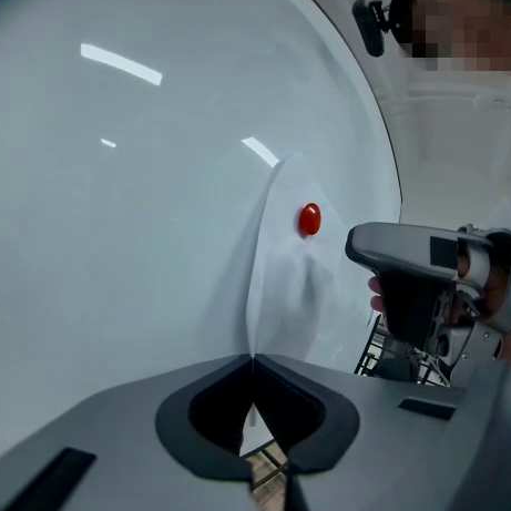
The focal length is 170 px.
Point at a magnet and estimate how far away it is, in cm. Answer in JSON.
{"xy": [309, 220], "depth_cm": 13.6}
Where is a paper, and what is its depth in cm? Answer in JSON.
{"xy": [286, 282], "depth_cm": 14.3}
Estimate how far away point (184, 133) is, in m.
0.070
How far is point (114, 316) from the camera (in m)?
0.068
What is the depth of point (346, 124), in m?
0.175
